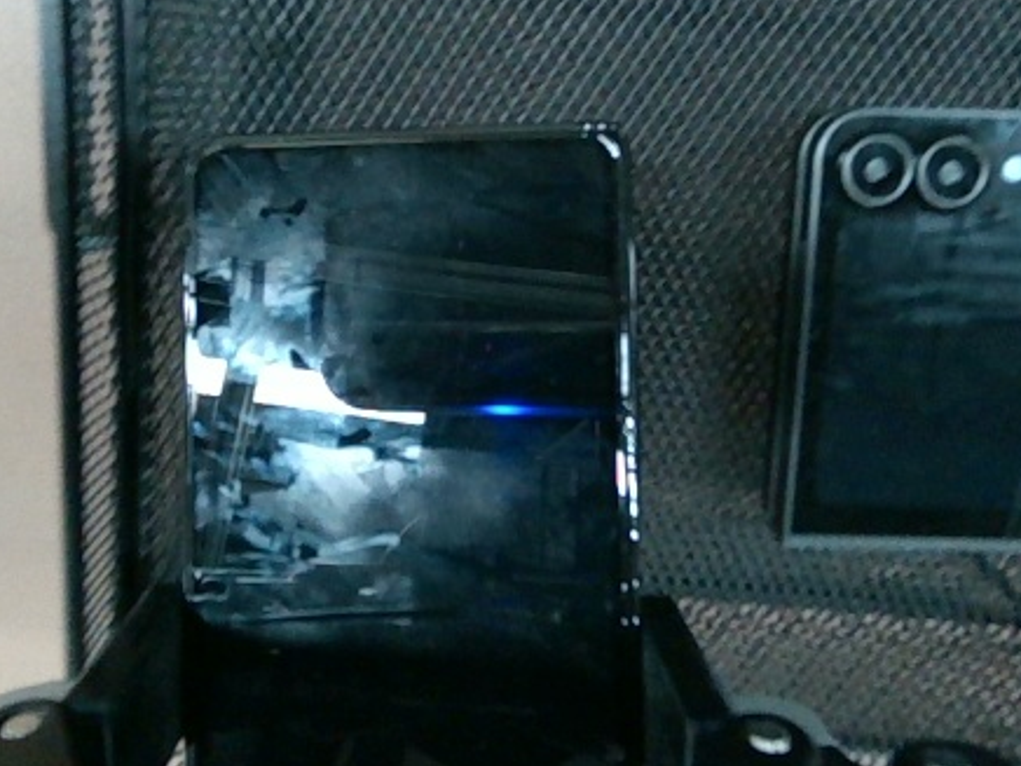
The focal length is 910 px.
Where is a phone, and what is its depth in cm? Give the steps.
Location: (998, 275)
Endpoints: (991, 548), (1004, 112)
Apparent size = sqrt((1004 - 991)^2 + (548 - 112)^2) = 436 px
Real size: about 8.0 cm
Depth = focal length * real size / apparent size = 910 * 8.0 / 436 = 16.7 cm
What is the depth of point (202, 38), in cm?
20.3
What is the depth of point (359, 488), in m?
0.146
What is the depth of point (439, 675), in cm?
14.3
